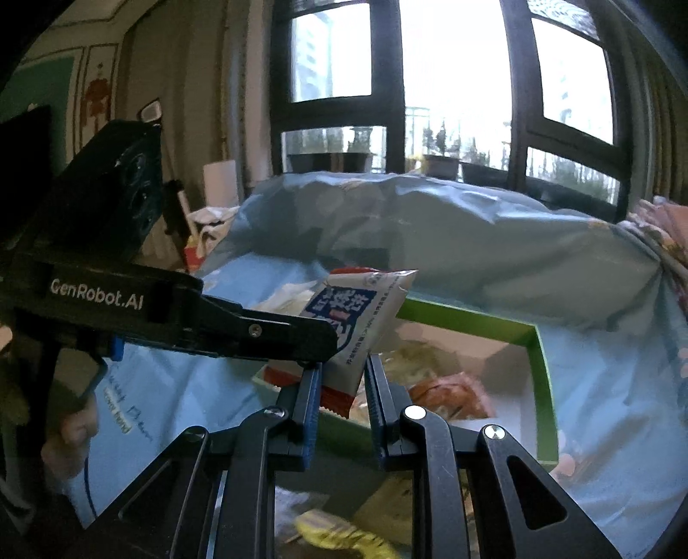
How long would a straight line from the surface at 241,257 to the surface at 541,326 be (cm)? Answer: 69.6 cm
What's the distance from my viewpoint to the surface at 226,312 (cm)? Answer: 8.1 cm
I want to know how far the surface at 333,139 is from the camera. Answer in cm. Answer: 120.2 cm
